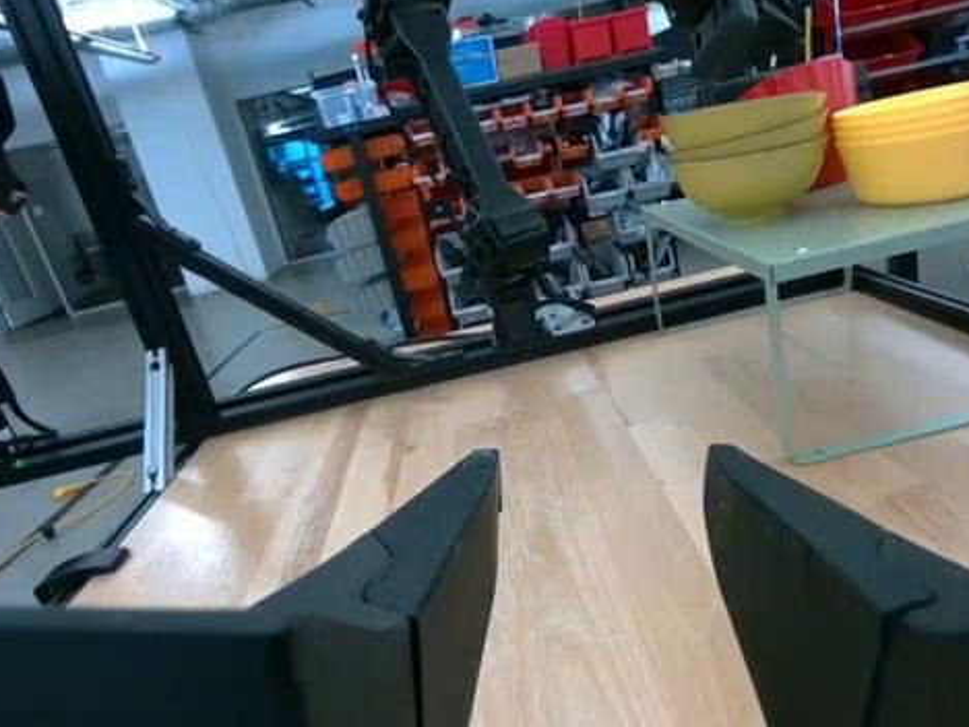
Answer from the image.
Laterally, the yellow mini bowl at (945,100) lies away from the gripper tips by twenty-four centimetres right.
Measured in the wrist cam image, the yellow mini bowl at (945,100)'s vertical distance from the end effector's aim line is six centimetres up.
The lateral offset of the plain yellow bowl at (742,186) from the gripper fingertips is fourteen centimetres right.
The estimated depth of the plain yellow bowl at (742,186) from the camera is forty-eight centimetres.
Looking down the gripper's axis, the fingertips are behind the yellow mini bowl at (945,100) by thirty-three centimetres.
